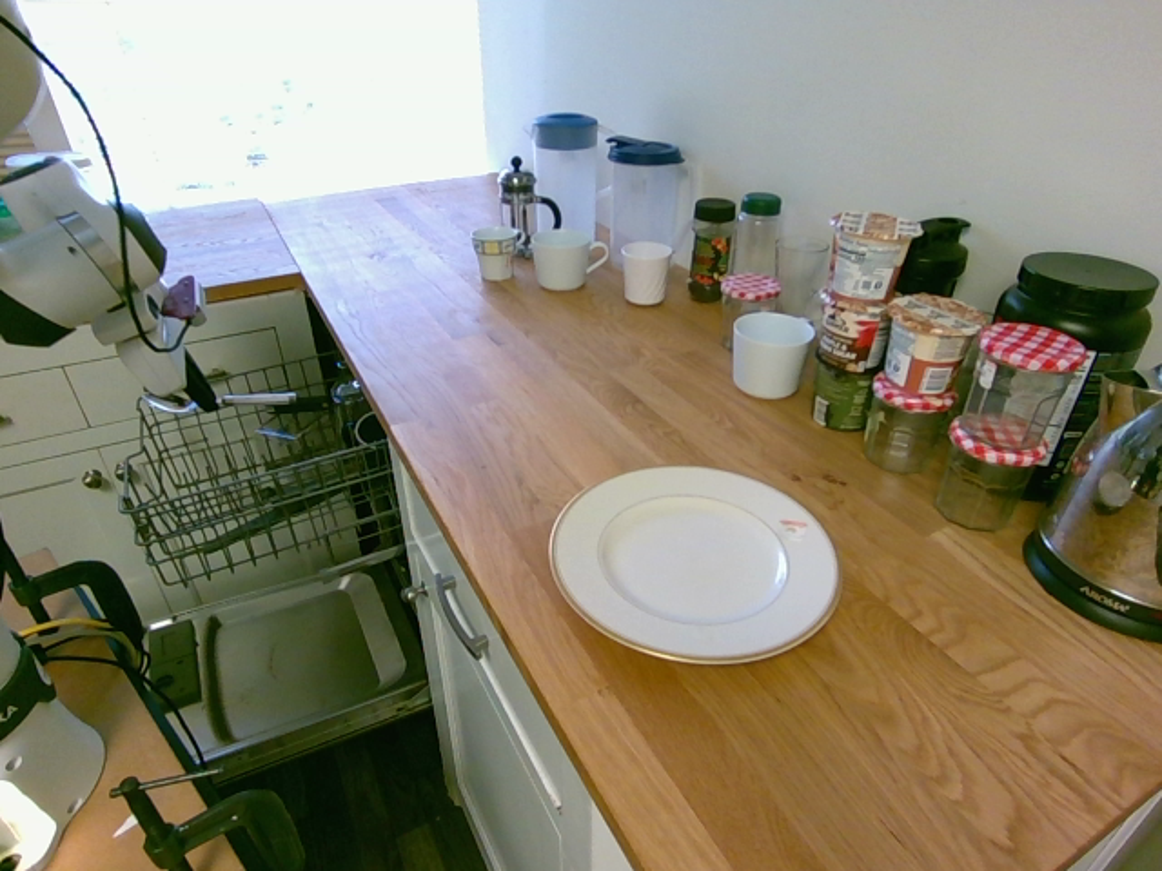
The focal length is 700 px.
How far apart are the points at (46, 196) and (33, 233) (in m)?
0.05
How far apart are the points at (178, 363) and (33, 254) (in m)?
0.21
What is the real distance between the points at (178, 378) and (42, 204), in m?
0.22
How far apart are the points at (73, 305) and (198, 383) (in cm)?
24.6
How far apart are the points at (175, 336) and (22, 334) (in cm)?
21.4
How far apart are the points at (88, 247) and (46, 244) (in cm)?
3.5
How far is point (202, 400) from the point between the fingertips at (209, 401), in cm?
1.8
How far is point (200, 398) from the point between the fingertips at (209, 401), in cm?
2.2
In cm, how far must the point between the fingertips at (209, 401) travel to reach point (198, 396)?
2.6
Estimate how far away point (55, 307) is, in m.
0.70
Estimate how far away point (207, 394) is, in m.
0.97
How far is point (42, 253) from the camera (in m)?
0.69
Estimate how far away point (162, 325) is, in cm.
88.3
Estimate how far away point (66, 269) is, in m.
0.69
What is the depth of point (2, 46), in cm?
53.2
